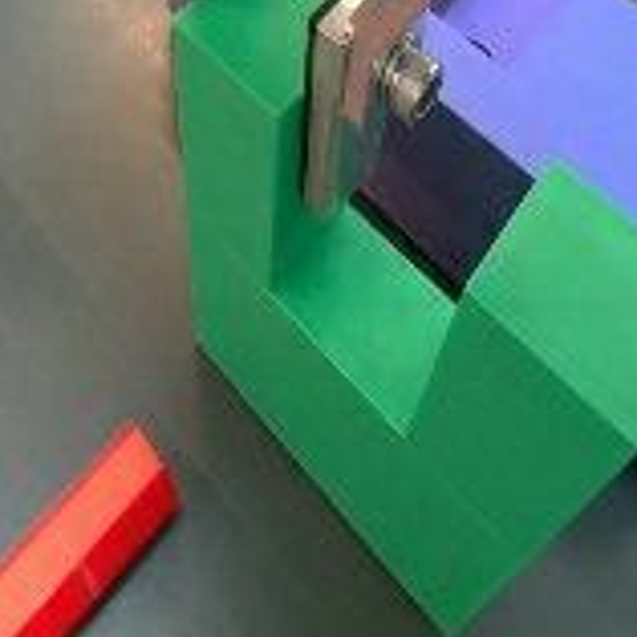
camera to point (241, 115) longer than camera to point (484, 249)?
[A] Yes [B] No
B
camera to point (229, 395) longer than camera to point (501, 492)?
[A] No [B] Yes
B
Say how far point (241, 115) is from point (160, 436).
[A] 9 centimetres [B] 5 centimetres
A
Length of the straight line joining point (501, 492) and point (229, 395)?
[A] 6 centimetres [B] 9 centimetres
B
